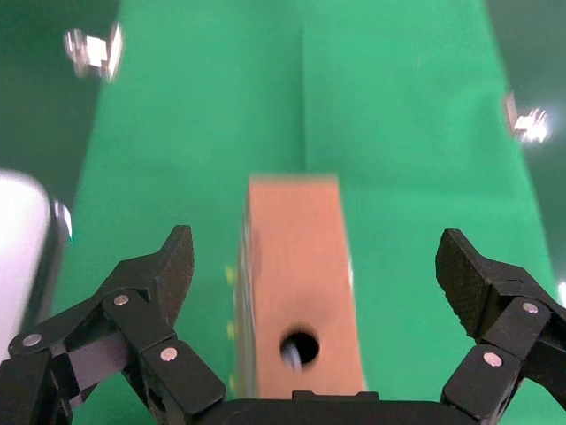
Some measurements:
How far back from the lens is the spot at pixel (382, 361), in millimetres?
433 millimetres

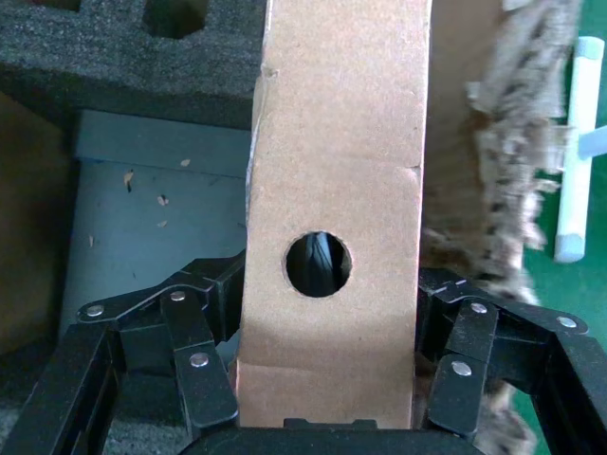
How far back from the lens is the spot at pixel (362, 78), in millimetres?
123 millimetres

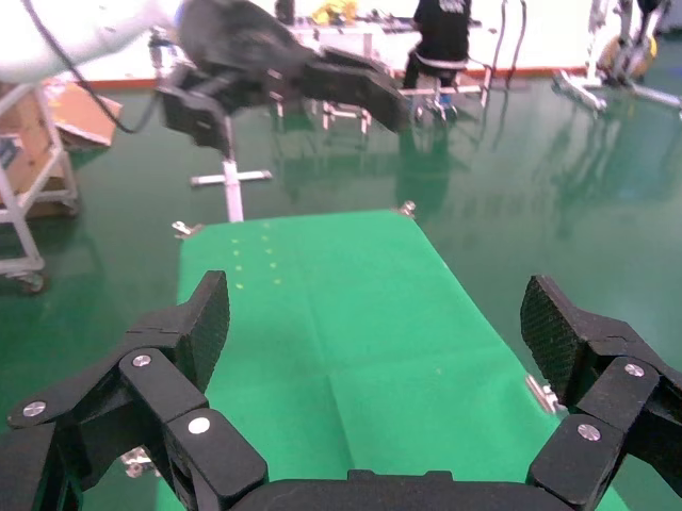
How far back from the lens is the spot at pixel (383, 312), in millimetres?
926 millimetres

